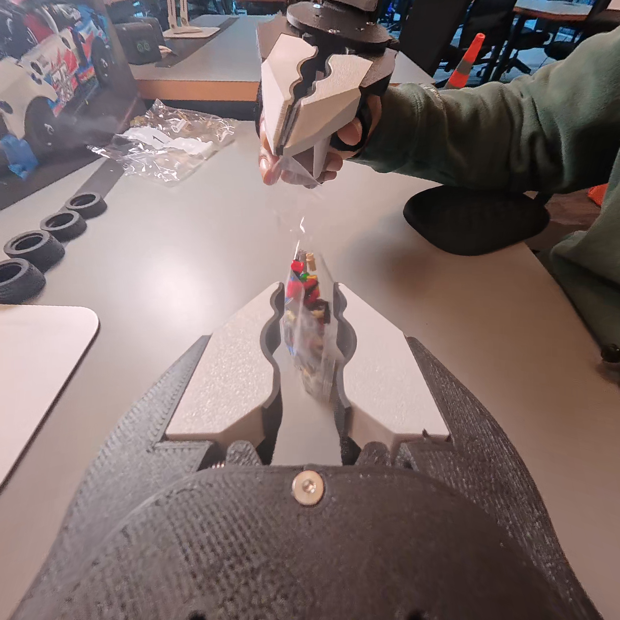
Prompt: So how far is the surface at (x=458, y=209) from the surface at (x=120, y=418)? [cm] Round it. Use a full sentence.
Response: The real-world distance between the surface at (x=458, y=209) and the surface at (x=120, y=418) is approximately 42 cm.

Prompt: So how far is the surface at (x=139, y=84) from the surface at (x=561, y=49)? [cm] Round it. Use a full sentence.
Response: The real-world distance between the surface at (x=139, y=84) and the surface at (x=561, y=49) is approximately 410 cm.

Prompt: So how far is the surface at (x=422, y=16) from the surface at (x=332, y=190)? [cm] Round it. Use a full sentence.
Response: The real-world distance between the surface at (x=422, y=16) and the surface at (x=332, y=190) is approximately 107 cm.

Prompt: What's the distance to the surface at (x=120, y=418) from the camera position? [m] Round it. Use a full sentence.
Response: The surface at (x=120, y=418) sits 0.20 m from the camera.

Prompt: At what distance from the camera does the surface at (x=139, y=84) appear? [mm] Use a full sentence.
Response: The surface at (x=139, y=84) is at a depth of 518 mm.

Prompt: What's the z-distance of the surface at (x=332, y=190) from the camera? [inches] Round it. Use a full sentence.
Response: The camera is separated from the surface at (x=332, y=190) by 16 in.

